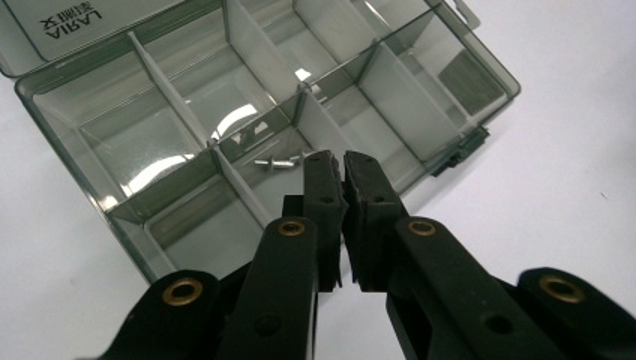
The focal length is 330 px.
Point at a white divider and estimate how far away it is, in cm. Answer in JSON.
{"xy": [255, 47], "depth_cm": 16.5}
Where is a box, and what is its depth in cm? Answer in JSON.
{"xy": [336, 84], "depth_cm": 17.4}
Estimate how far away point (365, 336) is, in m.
0.165
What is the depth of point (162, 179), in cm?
12.7
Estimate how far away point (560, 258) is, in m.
0.198
